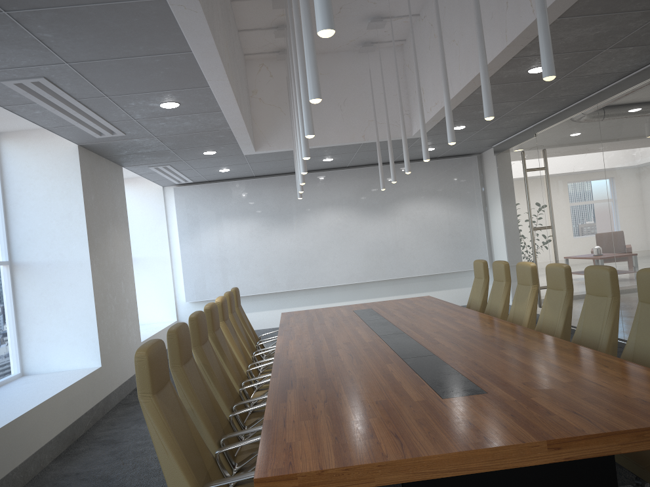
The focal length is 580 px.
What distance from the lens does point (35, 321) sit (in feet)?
24.6

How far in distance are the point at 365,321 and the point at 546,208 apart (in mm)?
4680

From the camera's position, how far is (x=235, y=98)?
616 cm

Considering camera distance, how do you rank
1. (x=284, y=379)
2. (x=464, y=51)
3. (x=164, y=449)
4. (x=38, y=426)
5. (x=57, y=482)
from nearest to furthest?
1. (x=164, y=449)
2. (x=284, y=379)
3. (x=57, y=482)
4. (x=38, y=426)
5. (x=464, y=51)

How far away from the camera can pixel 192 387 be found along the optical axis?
383 cm

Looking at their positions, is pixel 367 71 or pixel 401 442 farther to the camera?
pixel 367 71

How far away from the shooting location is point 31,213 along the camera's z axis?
750 cm

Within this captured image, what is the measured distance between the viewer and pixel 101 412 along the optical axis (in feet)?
24.1

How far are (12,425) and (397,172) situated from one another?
363 inches

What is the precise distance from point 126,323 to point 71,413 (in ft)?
8.15

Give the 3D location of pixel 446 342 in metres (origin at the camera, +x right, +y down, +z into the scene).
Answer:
(1.04, 0.85, 5.00)

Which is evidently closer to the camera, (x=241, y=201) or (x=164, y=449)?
(x=164, y=449)

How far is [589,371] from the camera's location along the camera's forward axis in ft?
11.6

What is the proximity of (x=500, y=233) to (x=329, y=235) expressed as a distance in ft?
11.8

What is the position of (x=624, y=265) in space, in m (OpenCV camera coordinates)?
(3.97, 0.29, 7.74)

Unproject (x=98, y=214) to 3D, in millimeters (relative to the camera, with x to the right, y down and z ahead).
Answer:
(-3151, -411, 8086)

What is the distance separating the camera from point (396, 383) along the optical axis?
3.76 metres

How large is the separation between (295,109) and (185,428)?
3831 millimetres

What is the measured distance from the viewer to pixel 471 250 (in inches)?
500

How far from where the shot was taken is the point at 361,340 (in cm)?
558

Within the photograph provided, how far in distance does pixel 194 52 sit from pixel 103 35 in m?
0.73

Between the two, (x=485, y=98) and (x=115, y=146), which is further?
(x=115, y=146)

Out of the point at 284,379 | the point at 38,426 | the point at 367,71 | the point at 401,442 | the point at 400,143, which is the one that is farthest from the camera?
the point at 400,143
